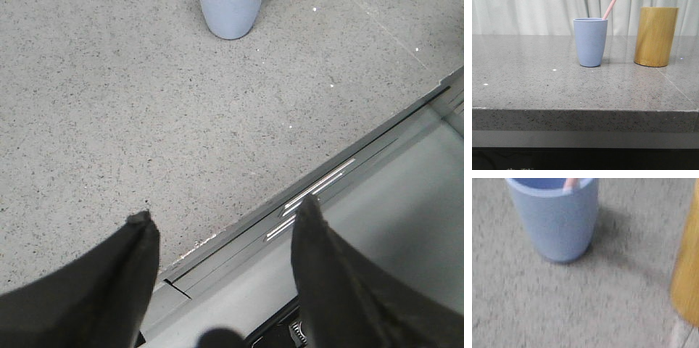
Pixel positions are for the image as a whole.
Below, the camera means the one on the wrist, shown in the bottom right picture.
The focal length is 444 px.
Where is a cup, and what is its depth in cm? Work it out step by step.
Position in the image: (551, 196)
Edge pixels: (509, 191), (597, 196)
Span in pixels = √((597 - 509)² + (196 - 191)²) = 88 px
True span ≈ 7.0 cm
Distance from the camera = focal length · true span / span in pixels = 444 · 7.0 / 88 = 35.3 cm
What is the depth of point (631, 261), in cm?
43.0
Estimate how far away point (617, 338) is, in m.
0.386
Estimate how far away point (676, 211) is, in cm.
46.5
